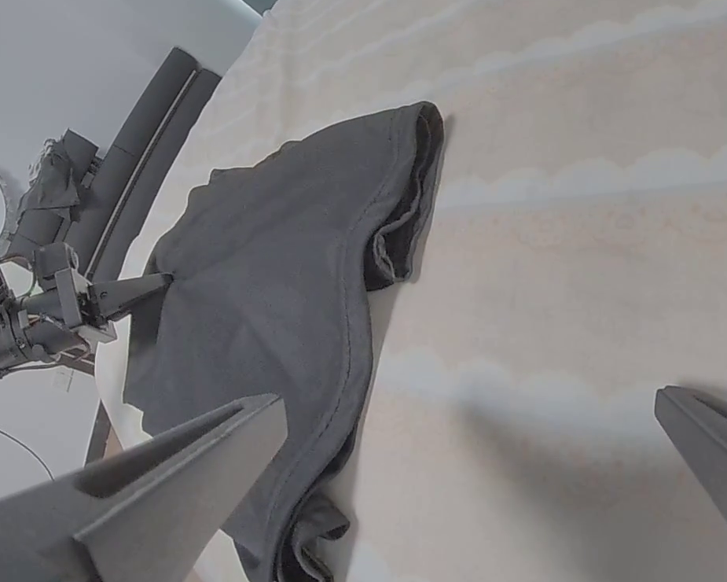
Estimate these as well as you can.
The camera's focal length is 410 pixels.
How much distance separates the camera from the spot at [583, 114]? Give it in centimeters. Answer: 13.1
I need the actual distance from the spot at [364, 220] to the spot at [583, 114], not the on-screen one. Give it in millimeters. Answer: 103
